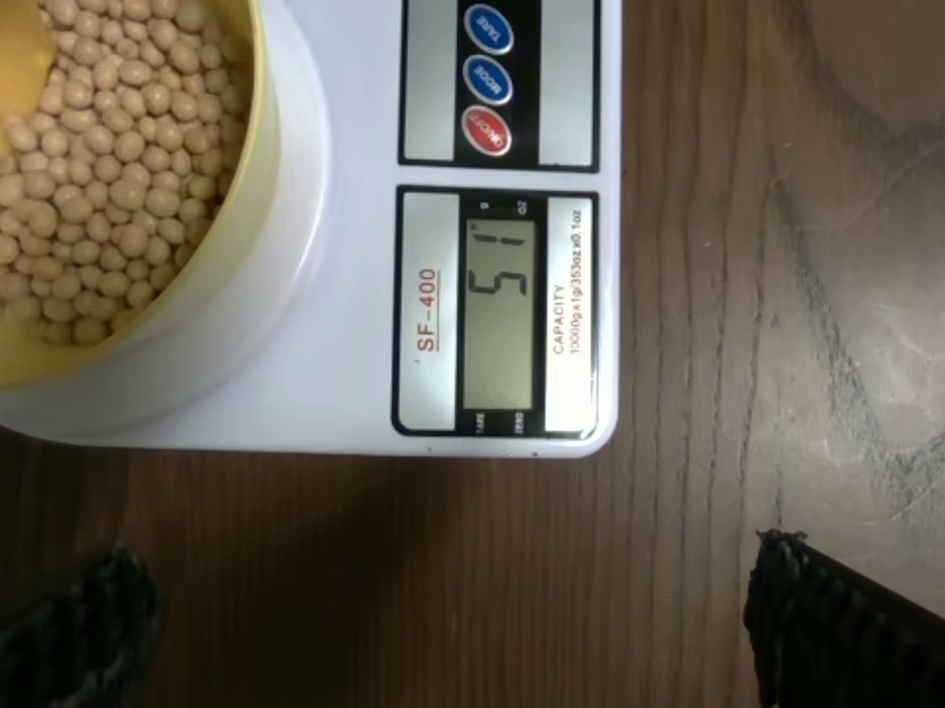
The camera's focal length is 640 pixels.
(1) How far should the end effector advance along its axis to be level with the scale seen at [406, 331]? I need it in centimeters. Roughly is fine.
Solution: Around 9 cm to go.
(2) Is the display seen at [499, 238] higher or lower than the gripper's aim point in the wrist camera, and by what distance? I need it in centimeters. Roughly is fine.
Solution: A correction of 2 cm up.
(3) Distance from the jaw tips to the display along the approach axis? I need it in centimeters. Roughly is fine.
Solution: Estimated 10 cm.
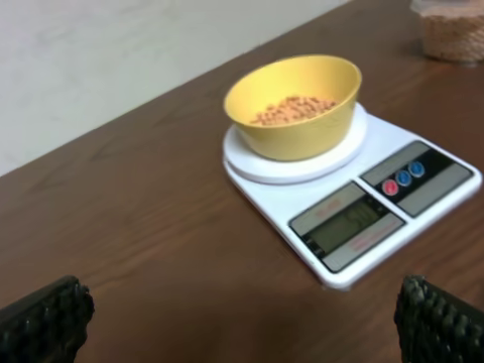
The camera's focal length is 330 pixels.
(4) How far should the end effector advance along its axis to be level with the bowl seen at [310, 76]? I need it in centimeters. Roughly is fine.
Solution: Around 26 cm to go.
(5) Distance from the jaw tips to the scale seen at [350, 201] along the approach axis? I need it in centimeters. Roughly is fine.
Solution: Estimated 15 cm.
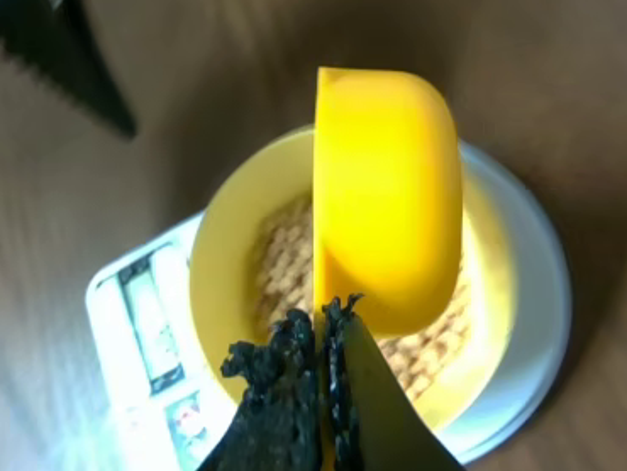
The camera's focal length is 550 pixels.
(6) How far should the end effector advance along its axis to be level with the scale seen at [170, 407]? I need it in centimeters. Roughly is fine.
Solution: Around 12 cm to go.
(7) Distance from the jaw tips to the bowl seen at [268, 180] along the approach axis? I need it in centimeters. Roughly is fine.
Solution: Estimated 13 cm.
